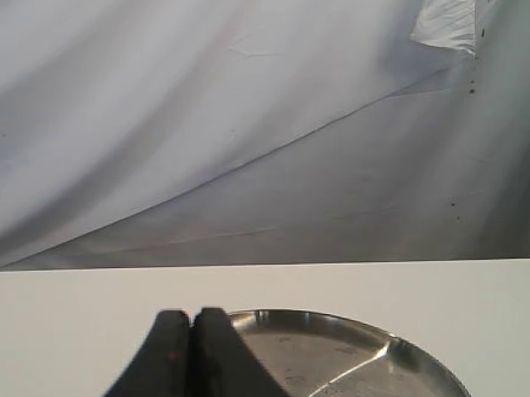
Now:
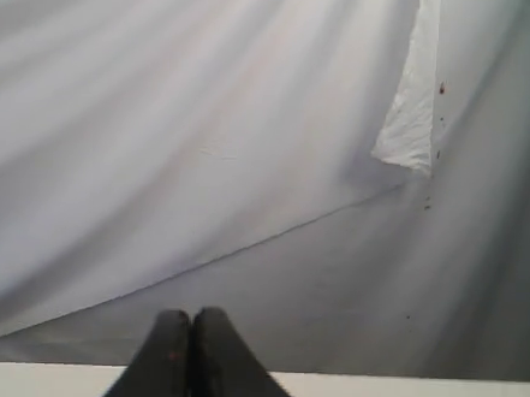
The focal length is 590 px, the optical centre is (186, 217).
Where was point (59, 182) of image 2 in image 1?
[86, 92]
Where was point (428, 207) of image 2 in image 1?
[473, 90]
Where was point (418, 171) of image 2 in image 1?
[462, 52]
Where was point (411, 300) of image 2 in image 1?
[455, 189]
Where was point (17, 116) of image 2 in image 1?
[37, 26]
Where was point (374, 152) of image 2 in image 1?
[414, 35]
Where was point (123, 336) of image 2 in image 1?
[163, 243]
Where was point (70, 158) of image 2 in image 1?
[95, 66]
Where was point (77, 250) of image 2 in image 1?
[111, 162]
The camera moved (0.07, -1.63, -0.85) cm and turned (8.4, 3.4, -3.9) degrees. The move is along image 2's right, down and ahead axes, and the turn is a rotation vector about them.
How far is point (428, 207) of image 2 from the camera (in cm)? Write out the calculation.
Match in image 1: (473, 90)
Lens distortion: small
With the camera's turn undone = (473, 90) rotated by (-8.4, -3.4, 3.9) degrees = (431, 198)
Shift in y = 198 - 207 = -9 px, too small to triangulate
Depth by eye ≈ 133.2 cm
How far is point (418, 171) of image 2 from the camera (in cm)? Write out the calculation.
Match in image 1: (462, 52)
Lens distortion: small
With the camera's turn undone = (462, 52) rotated by (-8.4, -3.4, 3.9) degrees = (421, 162)
Shift in y = 162 - 171 = -9 px, too small to triangulate
Depth by eye ≈ 131.2 cm
